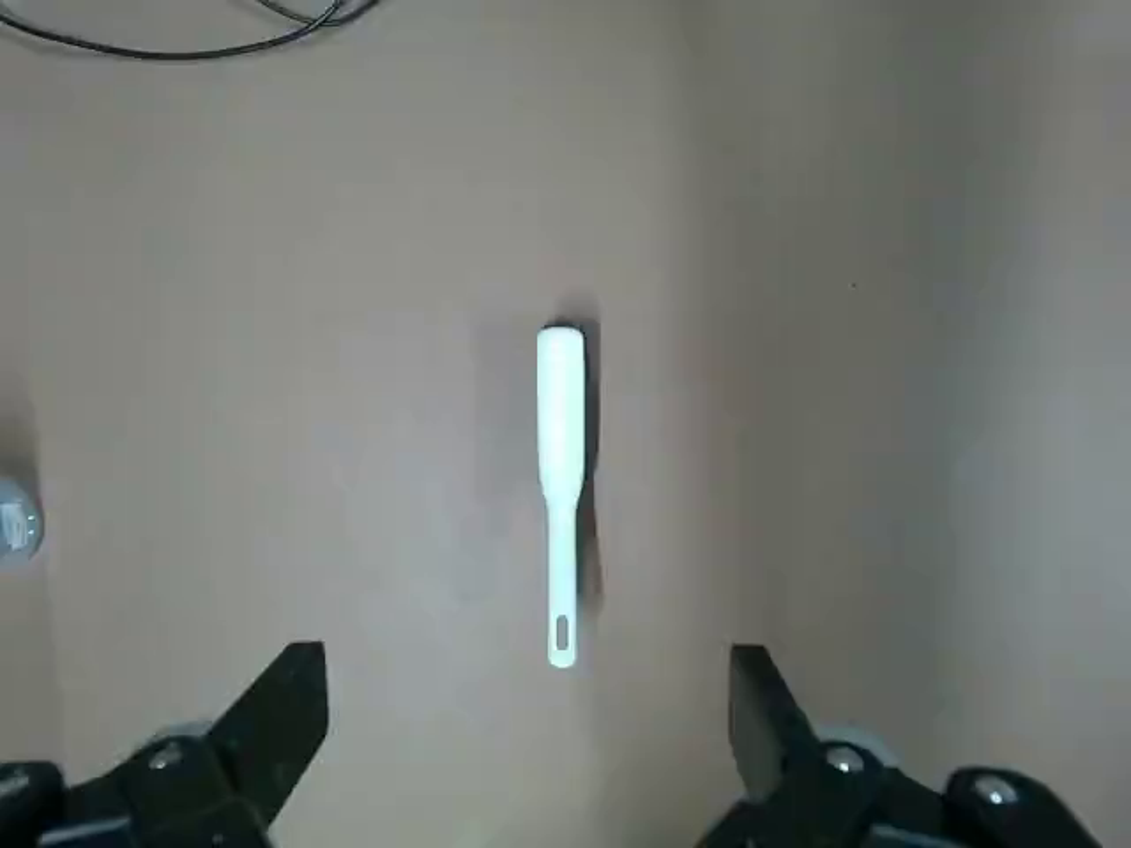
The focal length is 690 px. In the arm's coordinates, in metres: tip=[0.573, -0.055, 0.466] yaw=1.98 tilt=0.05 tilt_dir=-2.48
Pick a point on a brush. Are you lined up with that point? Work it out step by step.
Brush: at (561, 486)
Spot straight below the gripper: (573, 456)
Error right in the image ~ -0.010 m
Error up in the image ~ -0.025 m
Image right, in the arm's axes = (cos(yaw), sin(yaw)) = (cos(1.98), sin(1.98)) = (-0.398, 0.917)
Image up, in the arm's axes = (-sin(yaw), cos(yaw)) = (-0.917, -0.398)
Move = error right * image right + error up * image up = -0.010 * (-0.398, 0.917) + (-0.025) * (-0.917, -0.398) = (0.027, 0.001) m
Target = tip + move = (0.573, -0.055) + (0.027, 0.001) = (0.600, -0.054) m
Length of the move = sqrt(0.027**2 + 0.001**2) = 0.027 m
Lined up (within 0.02 m)? 0.027 >= 0.02, so no
